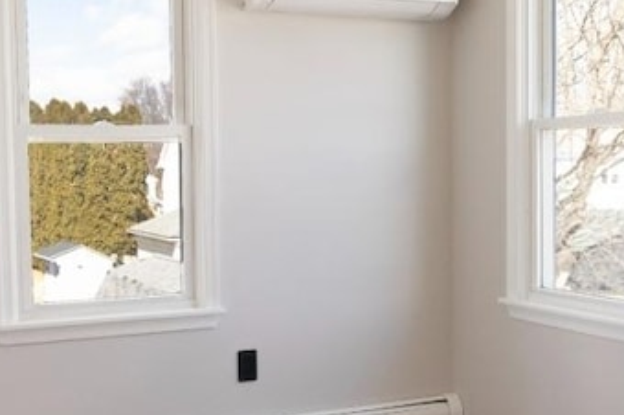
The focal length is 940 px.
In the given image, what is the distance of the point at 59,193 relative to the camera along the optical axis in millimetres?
3508

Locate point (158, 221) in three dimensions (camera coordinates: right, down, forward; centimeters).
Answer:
(-60, 5, 368)

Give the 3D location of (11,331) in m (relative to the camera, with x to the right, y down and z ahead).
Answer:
(-1.08, 0.44, 3.37)

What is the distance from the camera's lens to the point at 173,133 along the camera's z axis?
3.65 m

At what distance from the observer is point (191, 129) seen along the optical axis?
3.66 meters

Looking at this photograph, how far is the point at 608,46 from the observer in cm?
339

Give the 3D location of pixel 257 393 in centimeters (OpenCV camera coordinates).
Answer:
(-22, 75, 379)

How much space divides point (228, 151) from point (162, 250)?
467 millimetres

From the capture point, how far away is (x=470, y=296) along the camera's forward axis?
4035 mm

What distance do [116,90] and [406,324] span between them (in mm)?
1561

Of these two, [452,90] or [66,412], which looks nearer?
[66,412]

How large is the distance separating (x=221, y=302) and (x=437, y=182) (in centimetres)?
109

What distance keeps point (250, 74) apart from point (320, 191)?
555mm

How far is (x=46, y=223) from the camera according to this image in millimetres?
3498

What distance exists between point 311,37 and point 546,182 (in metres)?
1.09

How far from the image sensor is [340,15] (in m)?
3.84

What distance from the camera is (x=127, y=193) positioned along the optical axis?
362cm

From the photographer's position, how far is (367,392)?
13.1 ft

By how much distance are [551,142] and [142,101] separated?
1580 millimetres
